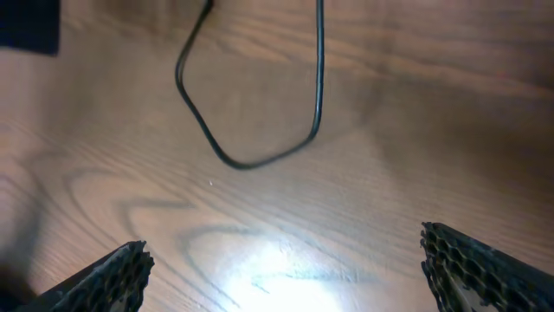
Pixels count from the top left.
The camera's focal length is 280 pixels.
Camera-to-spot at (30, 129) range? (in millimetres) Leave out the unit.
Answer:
425
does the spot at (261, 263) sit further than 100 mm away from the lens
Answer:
yes
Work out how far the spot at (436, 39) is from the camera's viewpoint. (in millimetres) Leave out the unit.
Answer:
256
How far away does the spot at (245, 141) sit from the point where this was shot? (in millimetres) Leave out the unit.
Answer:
303
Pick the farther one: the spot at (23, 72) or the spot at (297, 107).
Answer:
spot at (23, 72)
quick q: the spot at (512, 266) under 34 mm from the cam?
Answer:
no
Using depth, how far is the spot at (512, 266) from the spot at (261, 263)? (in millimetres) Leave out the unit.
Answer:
236
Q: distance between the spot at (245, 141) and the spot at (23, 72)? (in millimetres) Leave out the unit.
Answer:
423
